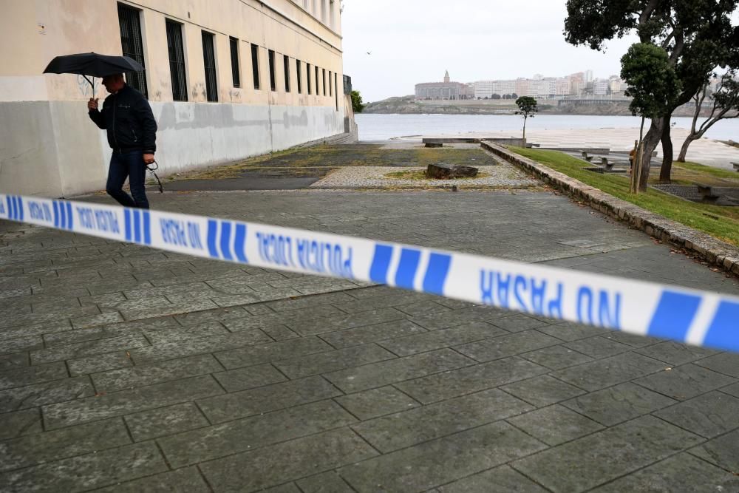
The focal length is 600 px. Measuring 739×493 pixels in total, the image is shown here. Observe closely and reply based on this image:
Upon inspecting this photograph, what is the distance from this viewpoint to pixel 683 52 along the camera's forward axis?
24.0 meters

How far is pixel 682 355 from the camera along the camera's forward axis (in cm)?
384

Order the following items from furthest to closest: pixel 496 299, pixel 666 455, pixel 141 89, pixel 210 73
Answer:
pixel 210 73 → pixel 141 89 → pixel 666 455 → pixel 496 299

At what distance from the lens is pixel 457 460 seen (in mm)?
2705

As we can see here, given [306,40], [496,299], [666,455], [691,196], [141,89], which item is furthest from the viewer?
[306,40]

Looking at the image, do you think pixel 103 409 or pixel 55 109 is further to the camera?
pixel 55 109

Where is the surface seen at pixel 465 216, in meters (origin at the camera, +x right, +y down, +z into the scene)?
(1.38, -0.42, 8.63)

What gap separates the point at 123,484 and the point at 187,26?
14.8m

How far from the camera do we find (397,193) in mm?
11148

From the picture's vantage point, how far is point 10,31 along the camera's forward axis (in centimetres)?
929

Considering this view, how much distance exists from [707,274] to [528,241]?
1.96 m

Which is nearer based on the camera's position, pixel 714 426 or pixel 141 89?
pixel 714 426

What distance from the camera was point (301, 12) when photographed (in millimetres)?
28734

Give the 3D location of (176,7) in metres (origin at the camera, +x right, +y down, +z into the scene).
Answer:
(-4.66, -5.77, 14.55)

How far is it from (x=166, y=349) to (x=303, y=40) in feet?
90.6

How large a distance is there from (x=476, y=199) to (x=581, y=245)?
3.56 m

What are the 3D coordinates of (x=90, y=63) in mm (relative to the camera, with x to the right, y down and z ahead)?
(-3347, -2199, 7246)

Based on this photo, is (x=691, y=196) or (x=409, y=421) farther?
(x=691, y=196)

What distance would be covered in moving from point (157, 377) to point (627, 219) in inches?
263

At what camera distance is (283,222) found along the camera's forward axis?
27.2ft

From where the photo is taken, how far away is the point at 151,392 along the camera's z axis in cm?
338

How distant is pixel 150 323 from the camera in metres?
4.46

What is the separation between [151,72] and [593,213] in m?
9.89
